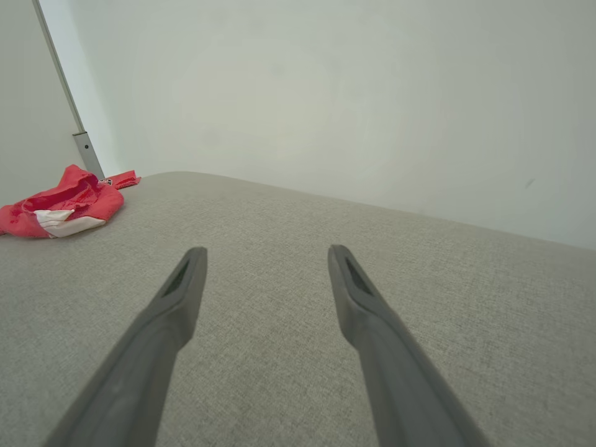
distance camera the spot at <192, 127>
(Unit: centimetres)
72.9 cm.
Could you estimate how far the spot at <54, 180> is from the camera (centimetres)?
87.1 cm.
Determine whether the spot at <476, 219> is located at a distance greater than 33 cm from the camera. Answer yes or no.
Yes.
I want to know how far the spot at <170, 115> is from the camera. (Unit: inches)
29.9 in.
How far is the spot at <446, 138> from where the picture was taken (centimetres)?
43.1 cm.
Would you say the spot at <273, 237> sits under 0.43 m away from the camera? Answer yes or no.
Yes.
